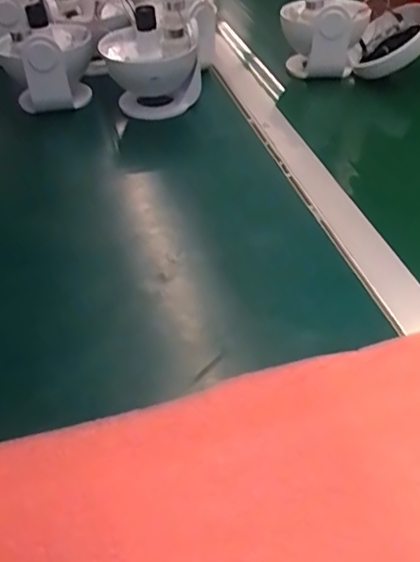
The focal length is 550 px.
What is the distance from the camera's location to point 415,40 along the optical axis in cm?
68.5

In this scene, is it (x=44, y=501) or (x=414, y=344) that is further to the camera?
(x=414, y=344)

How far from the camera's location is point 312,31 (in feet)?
2.262

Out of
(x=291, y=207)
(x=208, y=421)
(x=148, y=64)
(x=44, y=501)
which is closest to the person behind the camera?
(x=44, y=501)

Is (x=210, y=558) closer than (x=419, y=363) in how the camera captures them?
Yes

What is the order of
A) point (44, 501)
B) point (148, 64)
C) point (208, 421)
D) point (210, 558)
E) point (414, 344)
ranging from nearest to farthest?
point (210, 558) < point (44, 501) < point (208, 421) < point (414, 344) < point (148, 64)

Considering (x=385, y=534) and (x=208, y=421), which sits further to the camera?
(x=208, y=421)

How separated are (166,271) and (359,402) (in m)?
0.200

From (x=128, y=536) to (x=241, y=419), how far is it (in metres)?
0.096

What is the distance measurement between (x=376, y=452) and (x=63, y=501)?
184 millimetres

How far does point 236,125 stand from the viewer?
0.721 metres

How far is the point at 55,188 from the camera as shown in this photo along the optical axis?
1.930 feet

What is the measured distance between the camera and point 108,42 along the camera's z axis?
678mm

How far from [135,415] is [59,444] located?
0.049 metres

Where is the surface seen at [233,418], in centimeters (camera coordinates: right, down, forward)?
(1.5, 8.6, 34.2)

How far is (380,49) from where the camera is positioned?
755 millimetres

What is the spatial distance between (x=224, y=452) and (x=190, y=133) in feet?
1.701

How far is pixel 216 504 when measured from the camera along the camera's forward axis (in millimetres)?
298

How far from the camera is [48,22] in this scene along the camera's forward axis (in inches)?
26.70

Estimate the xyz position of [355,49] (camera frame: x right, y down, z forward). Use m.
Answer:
(0.199, -0.315, 0.759)

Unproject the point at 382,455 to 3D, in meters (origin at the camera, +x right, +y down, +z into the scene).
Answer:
(0.103, 0.104, 0.323)

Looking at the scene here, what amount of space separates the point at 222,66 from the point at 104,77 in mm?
206

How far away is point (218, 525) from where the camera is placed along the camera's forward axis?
0.290 m
